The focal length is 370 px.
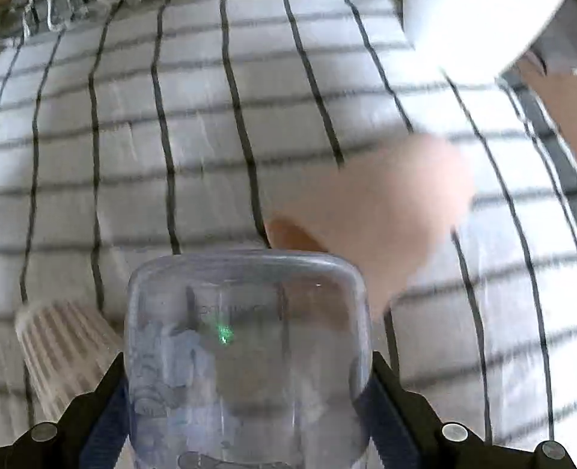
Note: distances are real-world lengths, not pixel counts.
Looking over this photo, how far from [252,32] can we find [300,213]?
0.227 m

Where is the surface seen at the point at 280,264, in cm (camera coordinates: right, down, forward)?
(-0.2, 0.8, 9.9)

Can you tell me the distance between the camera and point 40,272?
216 mm

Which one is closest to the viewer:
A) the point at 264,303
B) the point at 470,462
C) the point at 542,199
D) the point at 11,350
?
the point at 470,462

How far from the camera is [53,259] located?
0.719 feet

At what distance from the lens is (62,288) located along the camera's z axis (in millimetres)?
211

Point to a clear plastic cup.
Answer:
(243, 419)

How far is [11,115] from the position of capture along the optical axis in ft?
0.890

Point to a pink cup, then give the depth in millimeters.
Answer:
[387,204], 168 millimeters

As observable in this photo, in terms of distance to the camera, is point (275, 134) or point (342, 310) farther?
point (275, 134)

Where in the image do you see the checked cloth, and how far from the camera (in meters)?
(183,119), 0.262 meters

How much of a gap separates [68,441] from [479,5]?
325mm

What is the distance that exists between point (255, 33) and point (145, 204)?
18.6cm

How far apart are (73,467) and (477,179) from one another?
0.281 meters

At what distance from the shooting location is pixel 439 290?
8.59 inches

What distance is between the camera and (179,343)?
0.288 feet

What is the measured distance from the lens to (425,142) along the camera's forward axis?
0.192 m

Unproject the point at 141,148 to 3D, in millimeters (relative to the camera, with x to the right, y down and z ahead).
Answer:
(-106, -65, 253)

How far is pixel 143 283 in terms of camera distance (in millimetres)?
94

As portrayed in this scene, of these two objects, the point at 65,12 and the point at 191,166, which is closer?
the point at 191,166
